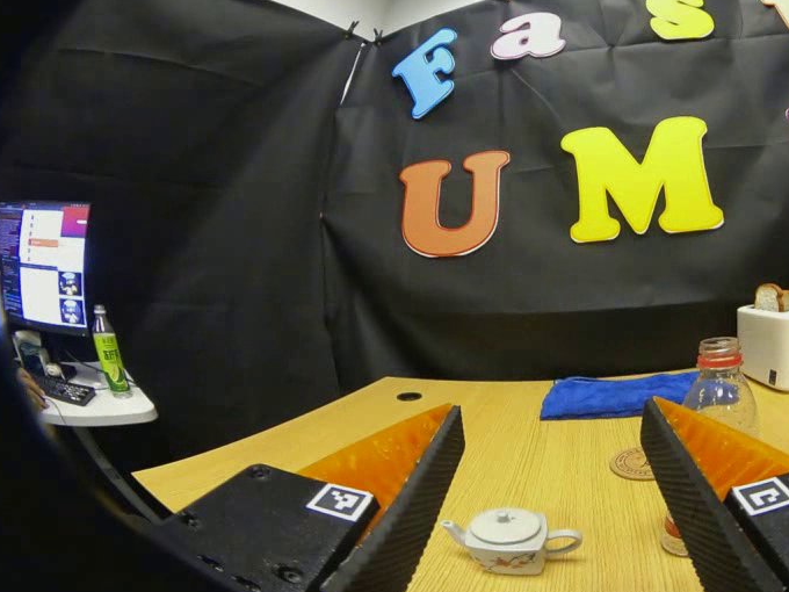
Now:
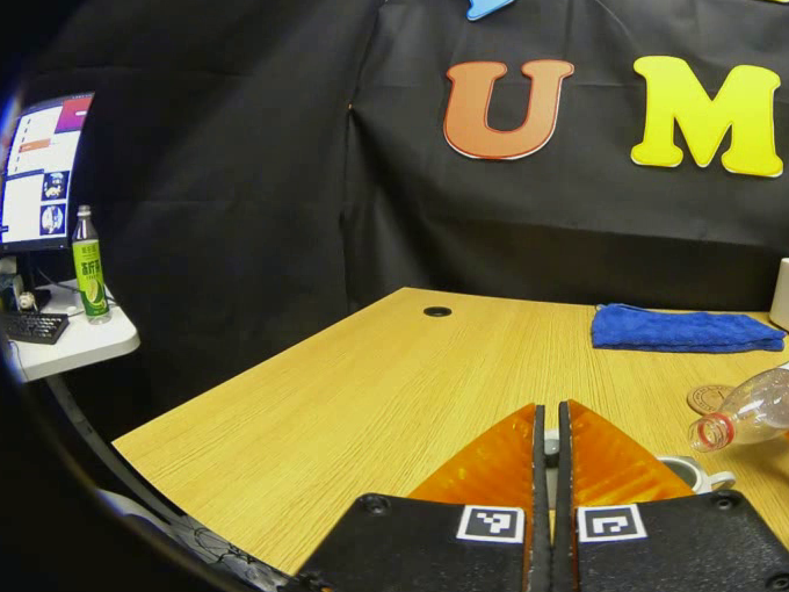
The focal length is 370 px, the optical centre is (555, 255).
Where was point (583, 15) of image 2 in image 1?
[512, 98]
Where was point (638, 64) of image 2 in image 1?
[566, 141]
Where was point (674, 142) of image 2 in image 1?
[610, 214]
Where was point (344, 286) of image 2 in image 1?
[336, 378]
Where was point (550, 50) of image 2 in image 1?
[487, 140]
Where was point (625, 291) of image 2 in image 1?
[587, 364]
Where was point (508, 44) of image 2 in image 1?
[450, 140]
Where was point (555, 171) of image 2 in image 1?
[503, 260]
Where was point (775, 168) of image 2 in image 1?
[716, 219]
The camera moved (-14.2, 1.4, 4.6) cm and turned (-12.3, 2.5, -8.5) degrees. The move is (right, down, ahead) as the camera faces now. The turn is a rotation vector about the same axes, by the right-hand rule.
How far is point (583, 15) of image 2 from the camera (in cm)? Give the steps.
In image 1: (512, 98)
Lens distortion: too large to triangulate
Estimated depth ≈ 76.7 cm
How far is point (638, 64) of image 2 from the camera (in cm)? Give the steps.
In image 1: (566, 141)
Lens distortion: too large to triangulate
Estimated depth ≈ 73.5 cm
